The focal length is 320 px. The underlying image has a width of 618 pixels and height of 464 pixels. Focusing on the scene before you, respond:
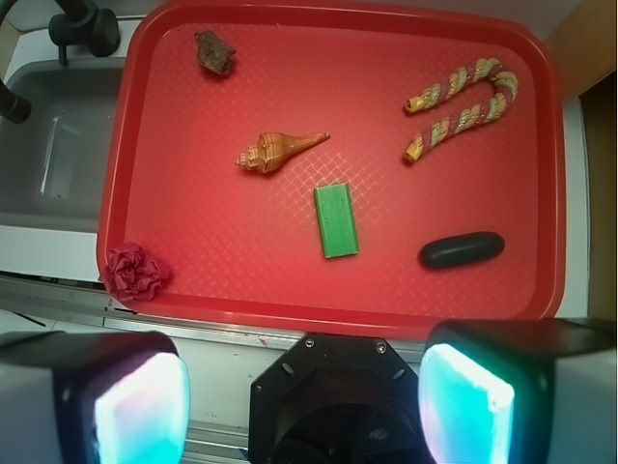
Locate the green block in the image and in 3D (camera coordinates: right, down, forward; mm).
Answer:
(336,220), at (37, -14, 274)

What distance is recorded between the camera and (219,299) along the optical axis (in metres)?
0.283

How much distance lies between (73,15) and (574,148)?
50.8cm

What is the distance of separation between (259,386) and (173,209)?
0.174 m

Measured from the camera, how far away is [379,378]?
253 millimetres

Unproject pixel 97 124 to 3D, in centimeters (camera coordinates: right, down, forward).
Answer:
(-19.8, -11.3, 30.9)

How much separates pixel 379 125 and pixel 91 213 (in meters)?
0.288

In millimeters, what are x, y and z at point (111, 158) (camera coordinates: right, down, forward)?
(-167, -72, 285)

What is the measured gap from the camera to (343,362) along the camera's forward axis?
0.857 ft

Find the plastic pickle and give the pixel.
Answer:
[462,249]

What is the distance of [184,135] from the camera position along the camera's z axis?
298mm

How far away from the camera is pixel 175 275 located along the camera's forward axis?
11.30 inches

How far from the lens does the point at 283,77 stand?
300 mm

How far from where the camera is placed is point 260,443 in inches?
10.11

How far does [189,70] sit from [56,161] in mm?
164

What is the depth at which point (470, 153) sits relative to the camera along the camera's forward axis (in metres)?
0.288
